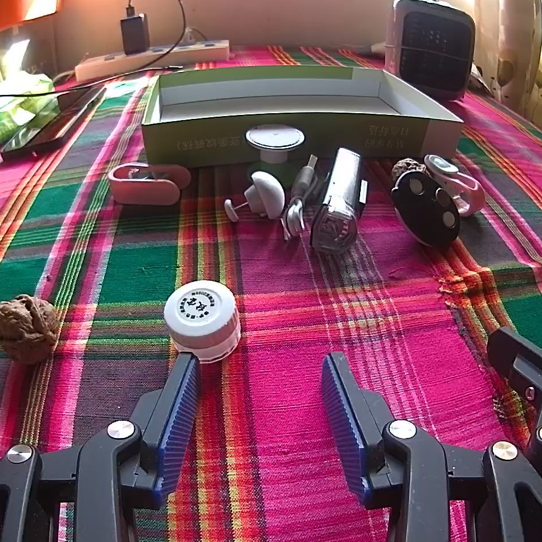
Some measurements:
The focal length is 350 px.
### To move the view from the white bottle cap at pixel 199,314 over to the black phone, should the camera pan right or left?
left

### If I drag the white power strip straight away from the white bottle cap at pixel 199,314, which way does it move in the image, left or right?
left

